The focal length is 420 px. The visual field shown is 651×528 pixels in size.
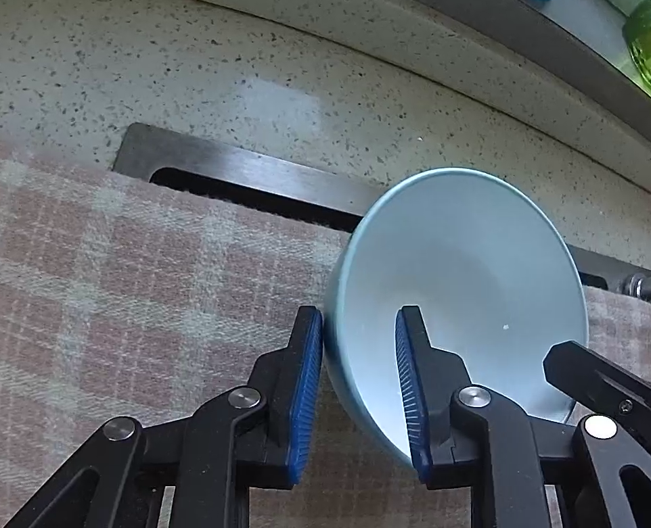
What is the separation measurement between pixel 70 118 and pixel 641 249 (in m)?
0.468

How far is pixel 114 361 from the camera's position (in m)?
0.138

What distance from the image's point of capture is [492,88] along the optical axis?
0.842 feet

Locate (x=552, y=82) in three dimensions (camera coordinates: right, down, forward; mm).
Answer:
(162, -126, 244)

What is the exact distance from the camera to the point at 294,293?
16.9 cm

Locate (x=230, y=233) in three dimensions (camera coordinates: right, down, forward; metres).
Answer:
(-0.039, -0.012, 0.166)

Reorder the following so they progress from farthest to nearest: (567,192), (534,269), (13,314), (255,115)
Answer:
(567,192) → (255,115) → (534,269) → (13,314)

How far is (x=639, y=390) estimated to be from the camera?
11.3 centimetres

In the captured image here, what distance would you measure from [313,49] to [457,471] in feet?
0.797

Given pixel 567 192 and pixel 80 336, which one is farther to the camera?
pixel 567 192

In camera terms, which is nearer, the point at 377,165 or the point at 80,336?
the point at 80,336

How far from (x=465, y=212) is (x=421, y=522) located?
5.58 inches

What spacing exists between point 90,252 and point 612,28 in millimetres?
392

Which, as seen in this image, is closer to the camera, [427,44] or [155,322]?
[155,322]

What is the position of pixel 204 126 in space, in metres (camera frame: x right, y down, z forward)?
(-0.065, -0.070, 0.202)

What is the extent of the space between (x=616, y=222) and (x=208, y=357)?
35.3 centimetres

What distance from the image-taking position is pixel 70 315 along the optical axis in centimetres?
13.6

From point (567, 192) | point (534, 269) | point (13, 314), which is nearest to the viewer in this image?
point (13, 314)

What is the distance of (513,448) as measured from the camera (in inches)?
2.51

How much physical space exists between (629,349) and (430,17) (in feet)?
0.875

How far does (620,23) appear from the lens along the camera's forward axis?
10.07 inches

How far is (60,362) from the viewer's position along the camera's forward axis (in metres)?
0.131

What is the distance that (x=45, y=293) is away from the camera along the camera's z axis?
0.134 m
